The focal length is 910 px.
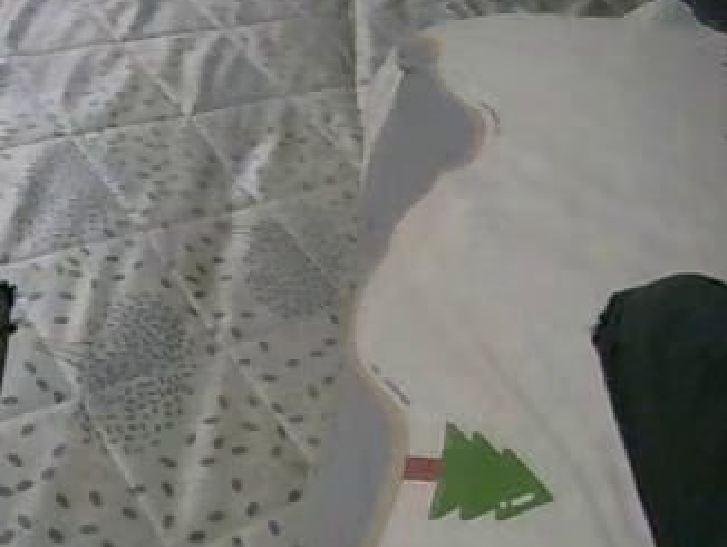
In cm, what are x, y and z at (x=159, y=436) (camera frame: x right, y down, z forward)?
(-10.7, 8.6, 47.0)

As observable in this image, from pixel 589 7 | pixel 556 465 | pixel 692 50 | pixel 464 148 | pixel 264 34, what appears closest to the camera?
pixel 556 465

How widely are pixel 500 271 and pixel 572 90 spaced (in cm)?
15.3

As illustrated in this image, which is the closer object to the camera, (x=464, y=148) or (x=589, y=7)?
(x=464, y=148)

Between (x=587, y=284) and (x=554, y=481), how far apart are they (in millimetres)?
96

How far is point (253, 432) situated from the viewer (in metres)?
0.494

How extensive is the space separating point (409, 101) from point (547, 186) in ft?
0.518

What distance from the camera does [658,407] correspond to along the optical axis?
0.320 ft

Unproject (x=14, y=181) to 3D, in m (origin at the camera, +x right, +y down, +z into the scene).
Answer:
(-0.223, -0.058, 0.560)

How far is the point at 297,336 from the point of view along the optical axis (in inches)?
21.82

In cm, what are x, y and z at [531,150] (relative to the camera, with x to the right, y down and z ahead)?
(8.5, -6.3, 48.6)

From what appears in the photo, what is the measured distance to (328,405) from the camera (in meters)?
0.524

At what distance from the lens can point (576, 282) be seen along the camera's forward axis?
1.359 ft

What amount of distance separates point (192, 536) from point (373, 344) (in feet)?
0.419

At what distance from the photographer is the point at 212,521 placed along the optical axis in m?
0.448

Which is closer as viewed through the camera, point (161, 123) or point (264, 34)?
point (161, 123)

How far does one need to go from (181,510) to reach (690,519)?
38.5 centimetres

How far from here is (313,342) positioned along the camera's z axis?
554 mm

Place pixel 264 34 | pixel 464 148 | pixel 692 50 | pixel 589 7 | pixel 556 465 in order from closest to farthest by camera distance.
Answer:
pixel 556 465, pixel 464 148, pixel 692 50, pixel 264 34, pixel 589 7

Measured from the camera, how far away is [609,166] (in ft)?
1.537

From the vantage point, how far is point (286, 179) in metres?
0.652

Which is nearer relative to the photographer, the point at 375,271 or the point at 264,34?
the point at 375,271

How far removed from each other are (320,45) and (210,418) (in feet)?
1.343
